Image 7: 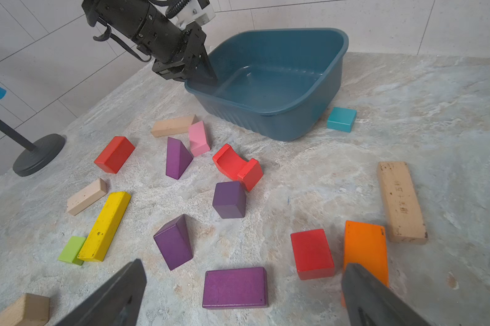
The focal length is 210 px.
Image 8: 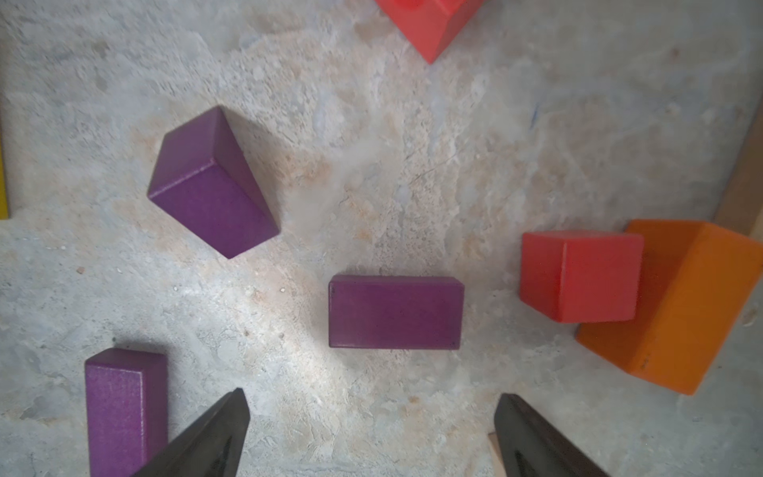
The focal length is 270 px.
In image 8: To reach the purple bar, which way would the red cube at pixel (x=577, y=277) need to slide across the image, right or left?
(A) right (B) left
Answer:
B
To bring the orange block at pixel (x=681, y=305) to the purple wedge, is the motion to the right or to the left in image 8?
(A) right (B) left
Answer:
B
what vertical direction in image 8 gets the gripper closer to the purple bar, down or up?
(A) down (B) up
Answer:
A
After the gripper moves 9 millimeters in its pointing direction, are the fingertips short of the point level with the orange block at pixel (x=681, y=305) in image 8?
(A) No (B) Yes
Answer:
B
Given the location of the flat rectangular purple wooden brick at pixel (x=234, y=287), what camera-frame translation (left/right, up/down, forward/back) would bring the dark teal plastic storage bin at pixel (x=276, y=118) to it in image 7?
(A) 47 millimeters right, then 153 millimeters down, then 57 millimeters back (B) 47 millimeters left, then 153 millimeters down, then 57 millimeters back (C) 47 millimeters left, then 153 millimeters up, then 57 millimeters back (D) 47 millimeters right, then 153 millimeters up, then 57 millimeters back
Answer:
B
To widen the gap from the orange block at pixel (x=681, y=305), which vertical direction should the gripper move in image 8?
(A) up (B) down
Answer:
B
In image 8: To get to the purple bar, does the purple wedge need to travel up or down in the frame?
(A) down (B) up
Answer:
A
